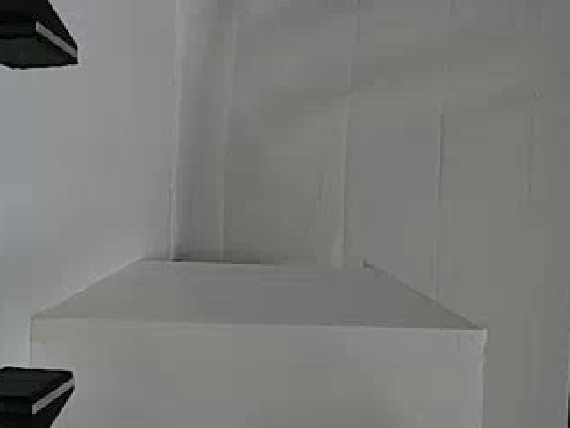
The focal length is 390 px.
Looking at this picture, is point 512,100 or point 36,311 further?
point 512,100

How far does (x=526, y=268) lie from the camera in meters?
0.97

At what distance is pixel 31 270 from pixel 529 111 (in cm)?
108.2

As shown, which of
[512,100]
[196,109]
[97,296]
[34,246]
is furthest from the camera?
[512,100]

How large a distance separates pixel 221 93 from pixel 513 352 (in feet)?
3.14

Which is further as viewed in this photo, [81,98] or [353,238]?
[353,238]

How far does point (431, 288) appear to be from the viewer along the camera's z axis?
95.2 centimetres

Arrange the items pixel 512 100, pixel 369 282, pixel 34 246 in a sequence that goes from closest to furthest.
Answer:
pixel 34 246
pixel 369 282
pixel 512 100

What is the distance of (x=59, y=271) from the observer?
1.229 ft

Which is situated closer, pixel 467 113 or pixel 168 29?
pixel 168 29

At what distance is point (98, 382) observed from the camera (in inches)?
12.83

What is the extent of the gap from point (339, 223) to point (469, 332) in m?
0.59

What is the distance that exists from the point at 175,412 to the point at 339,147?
71.9 centimetres

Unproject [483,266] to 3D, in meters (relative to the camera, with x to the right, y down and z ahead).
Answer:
(0.485, 0.129, 0.961)

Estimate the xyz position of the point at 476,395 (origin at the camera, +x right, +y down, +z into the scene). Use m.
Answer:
(0.171, 0.162, 0.350)

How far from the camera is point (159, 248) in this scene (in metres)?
0.75

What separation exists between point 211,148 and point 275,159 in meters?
0.15

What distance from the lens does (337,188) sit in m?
0.93

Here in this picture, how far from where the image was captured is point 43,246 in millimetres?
346

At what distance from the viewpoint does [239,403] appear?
1.100ft

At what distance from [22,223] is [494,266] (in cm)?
98.9

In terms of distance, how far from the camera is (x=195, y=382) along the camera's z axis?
332 millimetres

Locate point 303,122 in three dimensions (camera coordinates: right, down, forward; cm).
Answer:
(4.3, -21.8, 92.0)
